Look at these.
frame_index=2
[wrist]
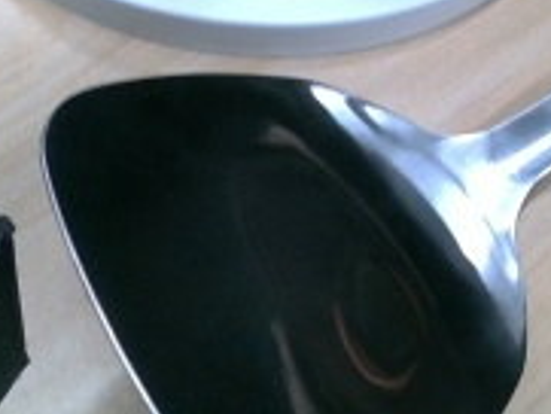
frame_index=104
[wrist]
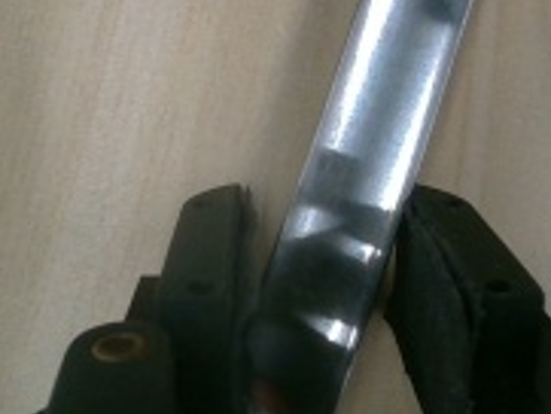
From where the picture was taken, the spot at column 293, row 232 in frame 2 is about fifteen centimetres away.
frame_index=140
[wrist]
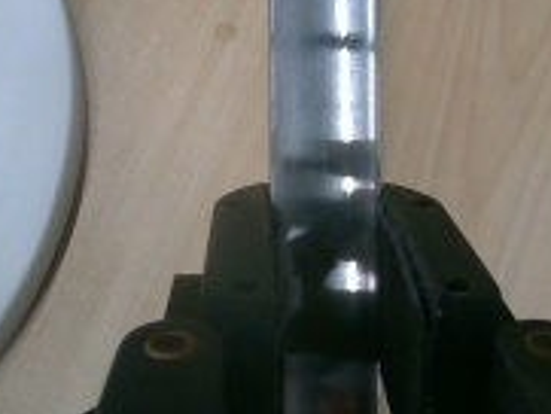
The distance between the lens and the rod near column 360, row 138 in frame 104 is nine centimetres.
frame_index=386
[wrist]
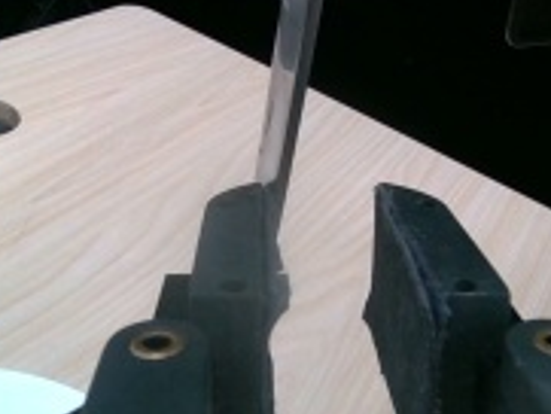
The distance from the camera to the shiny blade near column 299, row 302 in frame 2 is fourteen centimetres.
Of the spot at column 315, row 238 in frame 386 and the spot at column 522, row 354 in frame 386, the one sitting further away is the spot at column 315, row 238 in frame 386.
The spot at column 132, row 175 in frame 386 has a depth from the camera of forty-five centimetres.
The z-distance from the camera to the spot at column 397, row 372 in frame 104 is twelve centimetres.
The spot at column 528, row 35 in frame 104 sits twelve centimetres from the camera.
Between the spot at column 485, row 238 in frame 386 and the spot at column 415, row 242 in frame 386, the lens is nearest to the spot at column 415, row 242 in frame 386.
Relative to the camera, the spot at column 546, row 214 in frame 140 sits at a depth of eighteen centimetres.
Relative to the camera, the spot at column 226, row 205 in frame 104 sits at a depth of nine centimetres.
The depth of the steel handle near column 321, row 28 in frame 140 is nine centimetres.
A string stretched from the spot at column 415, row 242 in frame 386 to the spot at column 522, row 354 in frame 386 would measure two centimetres.
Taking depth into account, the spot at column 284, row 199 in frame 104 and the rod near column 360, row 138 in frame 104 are three centimetres apart.
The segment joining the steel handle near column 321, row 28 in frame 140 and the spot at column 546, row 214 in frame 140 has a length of twelve centimetres.
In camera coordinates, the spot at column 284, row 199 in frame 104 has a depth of twelve centimetres.
